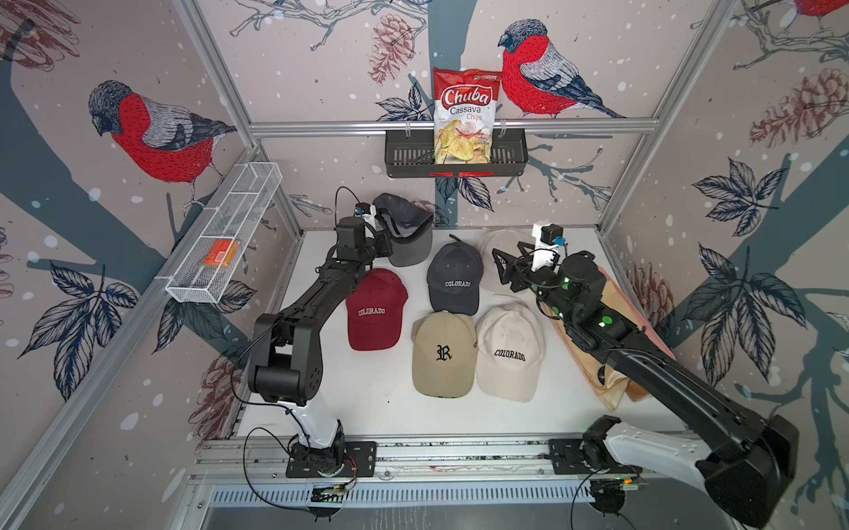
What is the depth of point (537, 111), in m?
0.953
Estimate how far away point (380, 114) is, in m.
0.953
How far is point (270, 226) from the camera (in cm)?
111.4
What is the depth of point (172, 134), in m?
0.706
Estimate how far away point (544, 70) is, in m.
0.870
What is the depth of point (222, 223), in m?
0.805
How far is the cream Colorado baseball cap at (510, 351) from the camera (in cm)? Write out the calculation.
Edge pixels: (477, 351), (544, 351)
Real span ≈ 17.9 cm
Apparent span = 544 - 477 = 67 px
Focal length ≈ 320 px
Depth = focal length × real span / apparent span = 320 × 17.9 / 67 = 85.5 cm
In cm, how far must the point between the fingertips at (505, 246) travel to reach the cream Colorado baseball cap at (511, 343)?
30.5
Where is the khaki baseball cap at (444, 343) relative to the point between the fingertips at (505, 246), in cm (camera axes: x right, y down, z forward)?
-13.1, 25.5, 14.2
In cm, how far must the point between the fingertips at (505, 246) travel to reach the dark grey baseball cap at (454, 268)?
27.5
